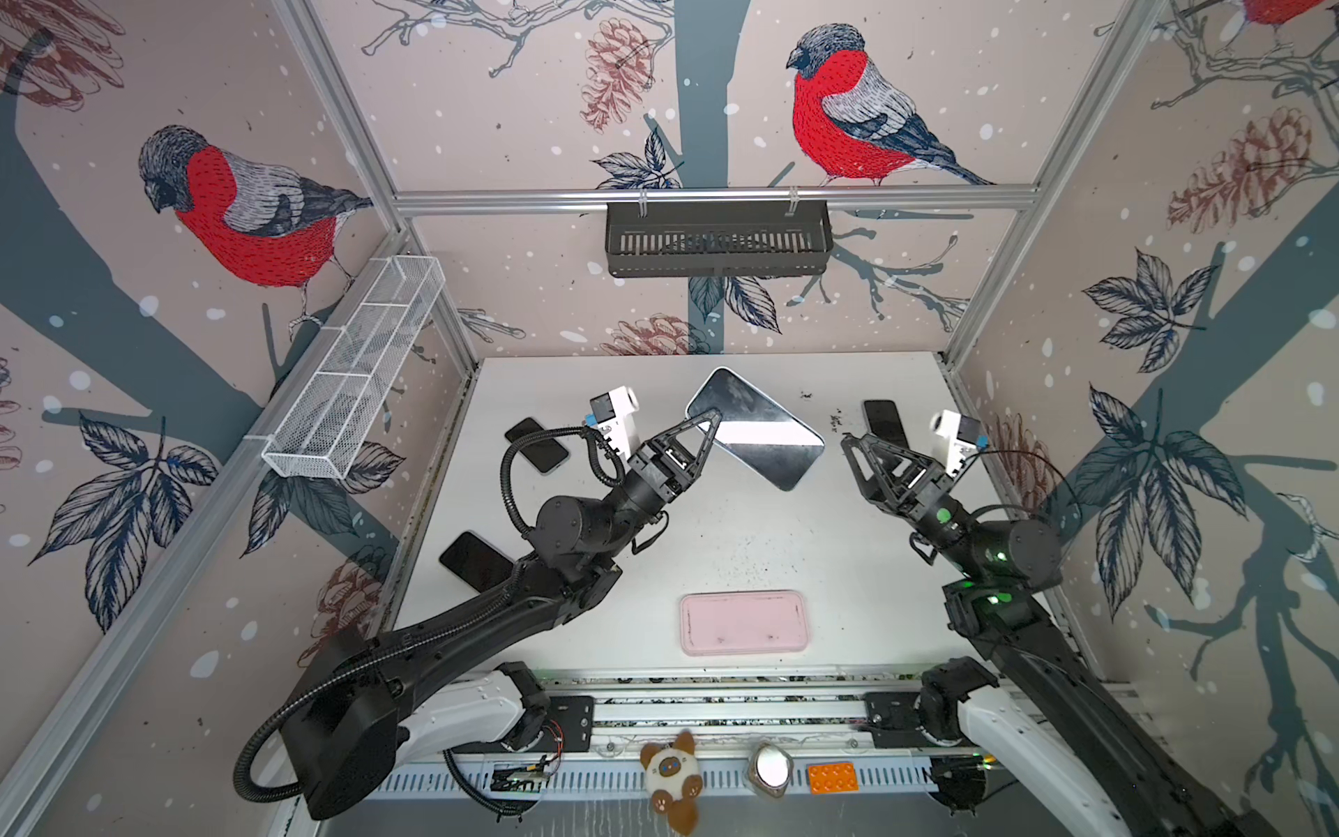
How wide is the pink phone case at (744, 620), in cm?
9.3
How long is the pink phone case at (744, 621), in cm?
20.5
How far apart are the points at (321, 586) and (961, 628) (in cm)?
90.4
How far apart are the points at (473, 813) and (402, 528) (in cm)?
52.5
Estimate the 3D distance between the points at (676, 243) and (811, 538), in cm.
66.7
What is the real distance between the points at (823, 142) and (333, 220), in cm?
85.7
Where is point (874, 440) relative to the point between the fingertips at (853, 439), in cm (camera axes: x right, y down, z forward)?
1.1, -0.1, -3.9
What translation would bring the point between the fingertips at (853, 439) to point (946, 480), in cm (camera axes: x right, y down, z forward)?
8.3, 4.2, -5.7
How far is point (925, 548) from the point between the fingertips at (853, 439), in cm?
15.2
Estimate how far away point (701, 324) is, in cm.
122.8
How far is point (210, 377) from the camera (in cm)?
62.3
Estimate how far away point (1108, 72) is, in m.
0.795
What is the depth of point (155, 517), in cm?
54.9
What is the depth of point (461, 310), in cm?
118.8
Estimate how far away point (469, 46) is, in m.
0.802
